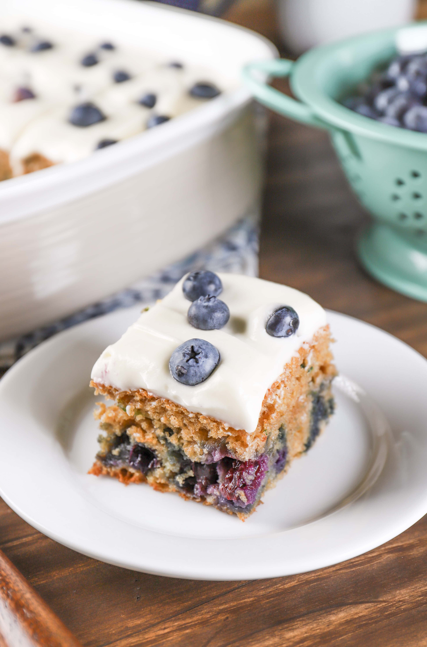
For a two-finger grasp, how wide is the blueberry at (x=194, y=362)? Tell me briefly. Around 0.6 in across.
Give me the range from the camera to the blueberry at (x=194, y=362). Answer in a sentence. The blueberry at (x=194, y=362) sits about 11.2 in away.
